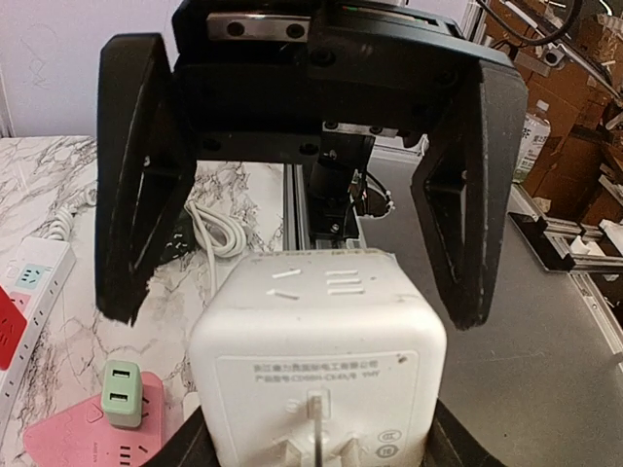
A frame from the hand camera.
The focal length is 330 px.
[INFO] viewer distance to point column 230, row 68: 9.9 cm
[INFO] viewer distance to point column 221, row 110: 11.4 cm
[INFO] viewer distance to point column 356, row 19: 8.4 cm
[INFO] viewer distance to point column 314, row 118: 11.8 cm
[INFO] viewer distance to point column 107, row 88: 7.1 cm
